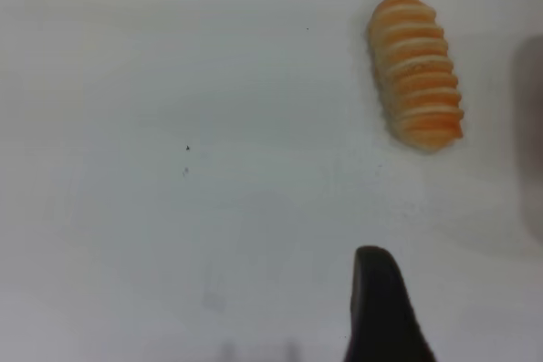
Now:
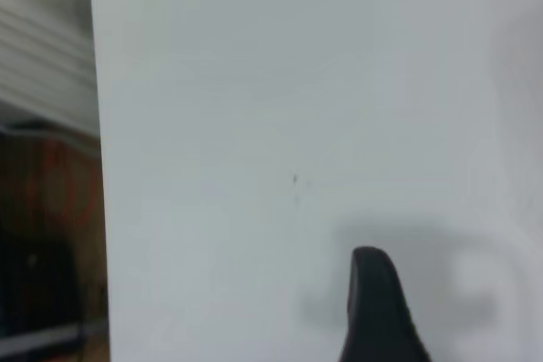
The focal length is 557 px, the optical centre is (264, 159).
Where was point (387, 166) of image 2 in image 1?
[287, 156]
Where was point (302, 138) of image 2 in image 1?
[205, 112]
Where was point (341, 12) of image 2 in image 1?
[269, 5]
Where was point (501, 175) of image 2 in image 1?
[396, 185]
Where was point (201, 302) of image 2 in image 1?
[38, 271]
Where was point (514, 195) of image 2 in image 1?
[405, 206]
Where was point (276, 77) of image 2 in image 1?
[189, 48]
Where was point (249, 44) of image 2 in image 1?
[169, 10]
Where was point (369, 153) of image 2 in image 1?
[271, 140]
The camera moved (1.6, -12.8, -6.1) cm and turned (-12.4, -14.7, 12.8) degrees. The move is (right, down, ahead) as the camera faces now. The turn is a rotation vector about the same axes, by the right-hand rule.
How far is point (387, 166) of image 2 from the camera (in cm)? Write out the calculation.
Same point in image 1: (287, 156)
Lens distortion: small
Without the rotation = (287, 156) rotated by (12.4, 14.7, -12.8) degrees = (421, 9)
Shift in y = 9 - 166 = -157 px
Pixels from centre = 9 - 159 = -150 px
Depth = (focal length * move down - pixels from centre * move ahead) / shift = (557 * (-12.8) - (-150) * (-6.1)) / (-157) = (-7129.6 - 915) / (-157) = -8044.6 / (-157) = 51.2 cm
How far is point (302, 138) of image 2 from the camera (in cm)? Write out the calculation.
Same point in image 1: (205, 112)
Lens distortion: small
Without the rotation = (205, 112) rotated by (12.4, 14.7, -12.8) degrees = (325, -15)
Shift in y = -15 - 138 = -153 px
Pixels from centre = -15 - 159 = -174 px
Depth = (focal length * move down - pixels from centre * move ahead) / shift = (557 * (-12.8) - (-174) * (-6.1)) / (-153) = (-7129.6 - 1061.4) / (-153) = -8191 / (-153) = 53.5 cm
